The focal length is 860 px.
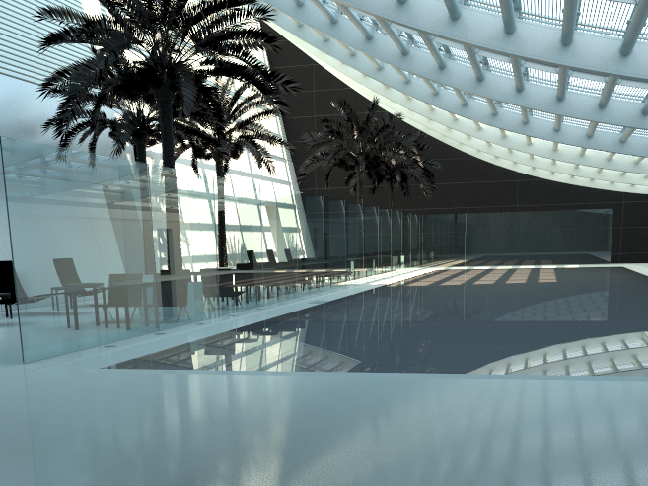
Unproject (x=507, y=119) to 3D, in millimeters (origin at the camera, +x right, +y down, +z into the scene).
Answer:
(5506, -3556, 27639)

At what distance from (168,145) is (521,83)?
809cm

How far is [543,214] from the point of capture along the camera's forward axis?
4430 cm

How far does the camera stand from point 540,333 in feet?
42.7

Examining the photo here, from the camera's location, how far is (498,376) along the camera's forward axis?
29.3ft

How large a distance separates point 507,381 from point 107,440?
408 centimetres

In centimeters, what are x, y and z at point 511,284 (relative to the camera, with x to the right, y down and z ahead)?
(590, 131, 2769)

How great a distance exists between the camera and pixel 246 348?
11967 mm

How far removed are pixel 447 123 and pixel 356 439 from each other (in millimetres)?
29098

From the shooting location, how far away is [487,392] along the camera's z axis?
772 centimetres

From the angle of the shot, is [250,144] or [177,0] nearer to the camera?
[177,0]

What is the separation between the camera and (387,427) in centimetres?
631

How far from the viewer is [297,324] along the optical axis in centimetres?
1541

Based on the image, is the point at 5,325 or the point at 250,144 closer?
the point at 5,325

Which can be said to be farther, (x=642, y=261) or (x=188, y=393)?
(x=642, y=261)

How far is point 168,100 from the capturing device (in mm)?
17781

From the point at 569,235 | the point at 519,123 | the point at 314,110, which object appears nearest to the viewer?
the point at 519,123

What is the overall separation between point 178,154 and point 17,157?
57.5ft

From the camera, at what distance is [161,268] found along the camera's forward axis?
14.5 m

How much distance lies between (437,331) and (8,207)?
6.61 metres

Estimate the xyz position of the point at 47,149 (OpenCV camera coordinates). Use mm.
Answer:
(-3491, -1143, 11415)

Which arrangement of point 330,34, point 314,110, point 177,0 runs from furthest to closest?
point 314,110 > point 330,34 > point 177,0

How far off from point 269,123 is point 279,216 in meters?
25.7
